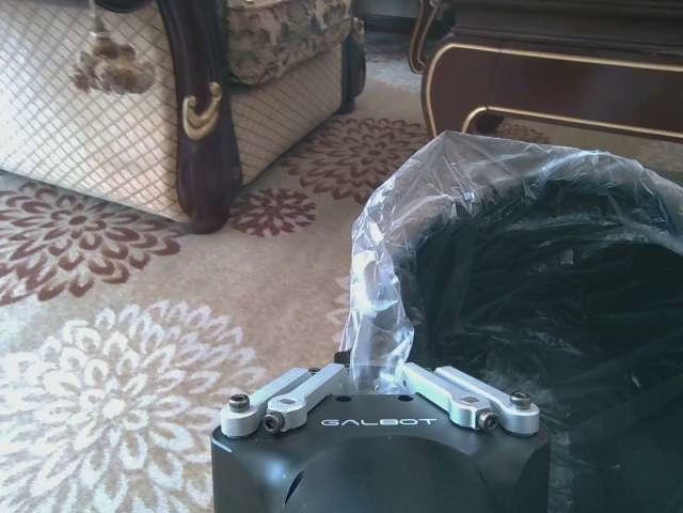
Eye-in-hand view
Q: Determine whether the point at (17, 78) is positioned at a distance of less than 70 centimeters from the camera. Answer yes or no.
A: no
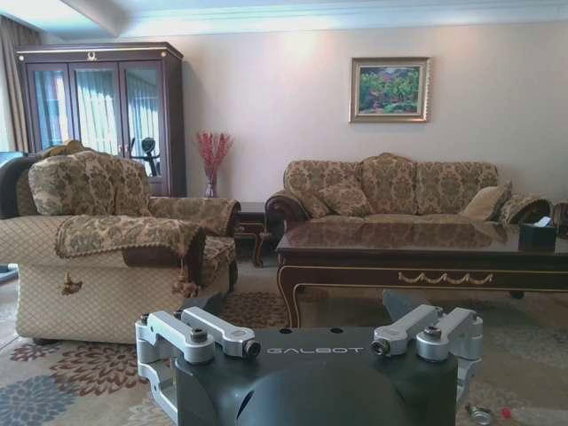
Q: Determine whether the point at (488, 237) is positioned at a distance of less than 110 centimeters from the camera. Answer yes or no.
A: no
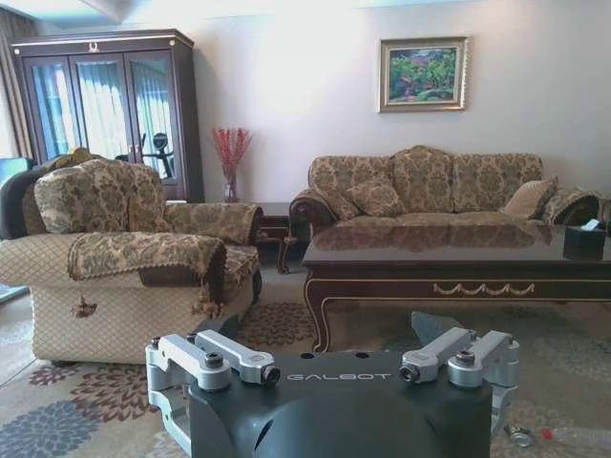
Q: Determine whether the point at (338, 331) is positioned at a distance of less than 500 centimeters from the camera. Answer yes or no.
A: yes
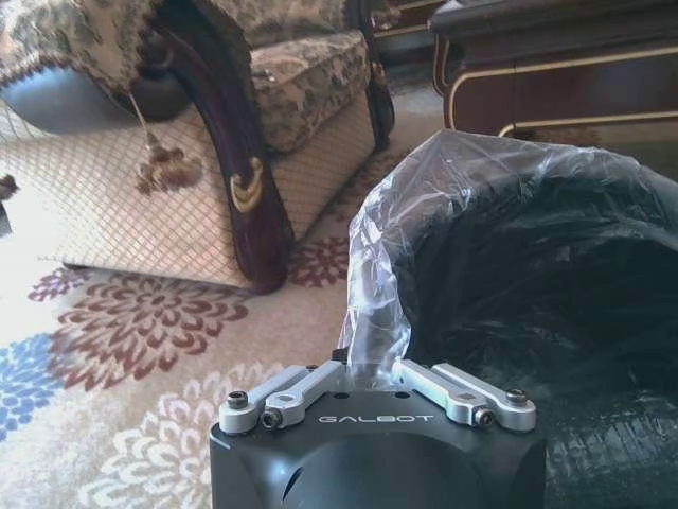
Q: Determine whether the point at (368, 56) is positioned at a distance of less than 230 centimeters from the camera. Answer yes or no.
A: yes
